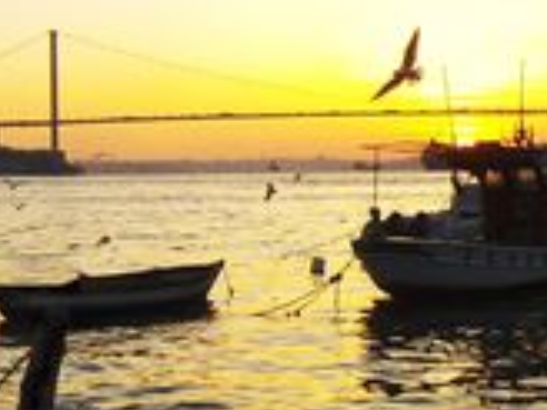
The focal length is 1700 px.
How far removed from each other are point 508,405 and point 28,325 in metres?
14.4

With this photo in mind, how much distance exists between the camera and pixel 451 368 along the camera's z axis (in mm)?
25936

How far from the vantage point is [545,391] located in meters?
22.8

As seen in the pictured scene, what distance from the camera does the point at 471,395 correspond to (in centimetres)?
2279

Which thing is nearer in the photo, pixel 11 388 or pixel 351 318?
pixel 11 388

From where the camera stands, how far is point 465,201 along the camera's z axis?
4203cm

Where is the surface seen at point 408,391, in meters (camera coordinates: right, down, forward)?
(1.88, 2.58, 23.42)

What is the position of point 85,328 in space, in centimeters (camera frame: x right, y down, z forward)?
(-362, 240, 3358)

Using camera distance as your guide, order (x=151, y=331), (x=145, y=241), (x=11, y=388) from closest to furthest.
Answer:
1. (x=11, y=388)
2. (x=151, y=331)
3. (x=145, y=241)

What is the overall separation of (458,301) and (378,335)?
522 cm

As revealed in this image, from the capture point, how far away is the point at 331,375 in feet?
84.0

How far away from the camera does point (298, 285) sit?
45.9 meters

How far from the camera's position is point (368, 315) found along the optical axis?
116ft

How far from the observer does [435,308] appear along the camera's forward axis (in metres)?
35.8

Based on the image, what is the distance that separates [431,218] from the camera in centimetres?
3974

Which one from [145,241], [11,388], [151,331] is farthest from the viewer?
[145,241]

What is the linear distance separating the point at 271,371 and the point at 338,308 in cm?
1111

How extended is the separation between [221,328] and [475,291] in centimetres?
614

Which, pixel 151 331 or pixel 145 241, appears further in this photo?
pixel 145 241

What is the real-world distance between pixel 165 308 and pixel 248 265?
20.4m

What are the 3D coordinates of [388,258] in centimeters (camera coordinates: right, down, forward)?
(243, 112, 3551)

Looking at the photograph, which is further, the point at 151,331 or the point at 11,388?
the point at 151,331

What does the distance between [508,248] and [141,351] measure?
1073 cm
